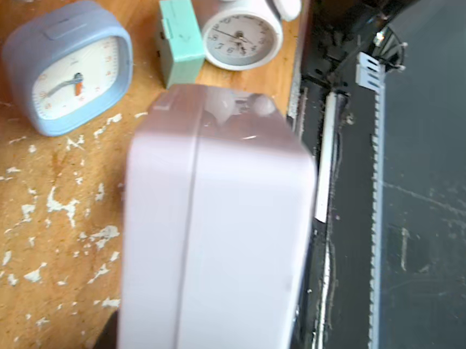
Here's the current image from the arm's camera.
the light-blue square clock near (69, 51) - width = 0.091 meters
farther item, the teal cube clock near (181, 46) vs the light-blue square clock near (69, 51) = The teal cube clock
